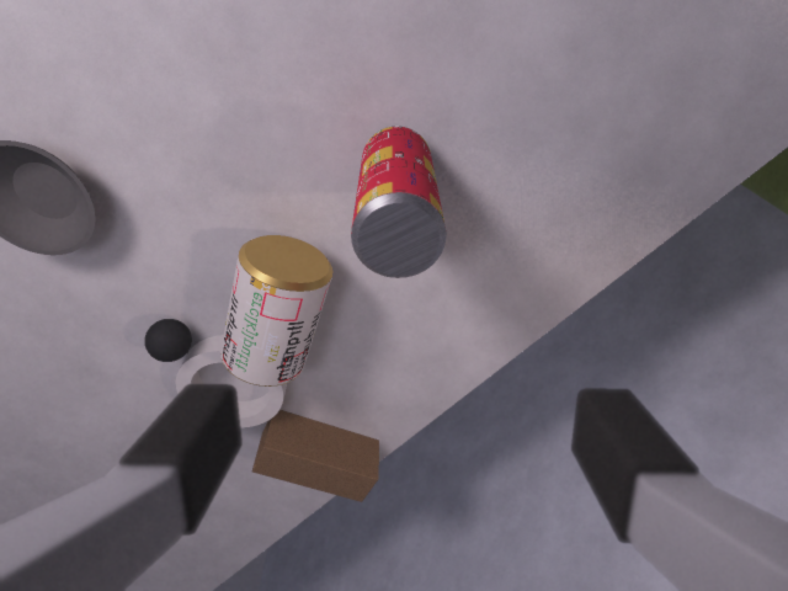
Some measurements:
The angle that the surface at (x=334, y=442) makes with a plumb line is 0°.
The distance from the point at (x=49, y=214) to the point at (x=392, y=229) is 309 millimetres.
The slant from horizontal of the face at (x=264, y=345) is 0°.
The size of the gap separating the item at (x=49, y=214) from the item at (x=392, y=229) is 204 millimetres.
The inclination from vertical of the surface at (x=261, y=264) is 1°.
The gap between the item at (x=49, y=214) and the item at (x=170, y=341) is 88 millimetres.
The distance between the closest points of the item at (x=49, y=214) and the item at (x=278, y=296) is 112 millimetres.
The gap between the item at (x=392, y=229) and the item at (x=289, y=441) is 274 millimetres.
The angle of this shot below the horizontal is 56°.
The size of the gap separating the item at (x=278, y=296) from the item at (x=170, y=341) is 37 millimetres.
